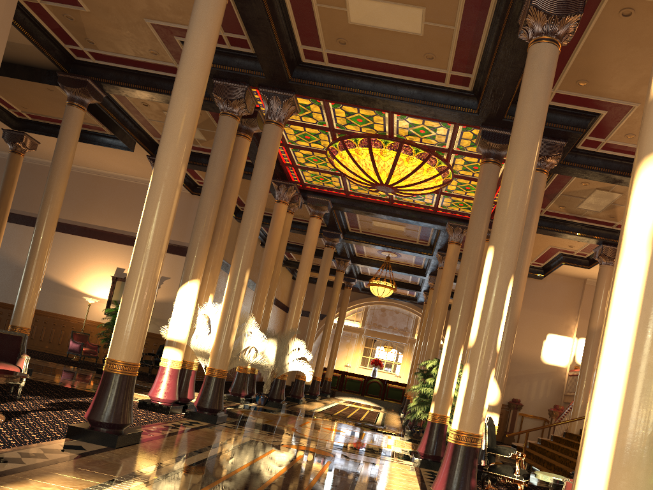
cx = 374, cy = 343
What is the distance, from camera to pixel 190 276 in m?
9.68

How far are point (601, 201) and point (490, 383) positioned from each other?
27.6ft

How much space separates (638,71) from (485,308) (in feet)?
14.9

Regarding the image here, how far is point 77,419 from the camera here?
23.8 ft

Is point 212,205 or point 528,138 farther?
point 212,205

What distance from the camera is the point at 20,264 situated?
18542 mm

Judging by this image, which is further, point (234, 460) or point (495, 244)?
point (234, 460)

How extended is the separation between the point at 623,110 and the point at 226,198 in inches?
278

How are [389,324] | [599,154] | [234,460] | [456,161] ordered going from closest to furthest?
[234,460] < [599,154] < [456,161] < [389,324]

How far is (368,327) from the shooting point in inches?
1239

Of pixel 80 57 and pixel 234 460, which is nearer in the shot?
pixel 234 460

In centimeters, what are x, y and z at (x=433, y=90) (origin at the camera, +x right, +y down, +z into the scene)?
(100, -419, 919)

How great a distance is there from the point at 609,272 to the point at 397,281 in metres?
13.5

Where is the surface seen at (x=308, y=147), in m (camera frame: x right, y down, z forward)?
(-1.49, -4.51, 12.77)

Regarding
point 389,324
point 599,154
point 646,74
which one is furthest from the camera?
point 389,324

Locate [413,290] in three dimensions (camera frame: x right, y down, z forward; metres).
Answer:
(2.08, -2.60, 27.11)

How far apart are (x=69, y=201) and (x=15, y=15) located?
1025 cm

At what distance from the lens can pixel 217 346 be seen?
9572 millimetres

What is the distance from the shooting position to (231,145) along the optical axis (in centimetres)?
995

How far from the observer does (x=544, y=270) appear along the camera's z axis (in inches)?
752

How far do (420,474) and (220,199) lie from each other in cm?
639

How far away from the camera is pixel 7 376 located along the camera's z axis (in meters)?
6.04

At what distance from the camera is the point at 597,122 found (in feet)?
30.3
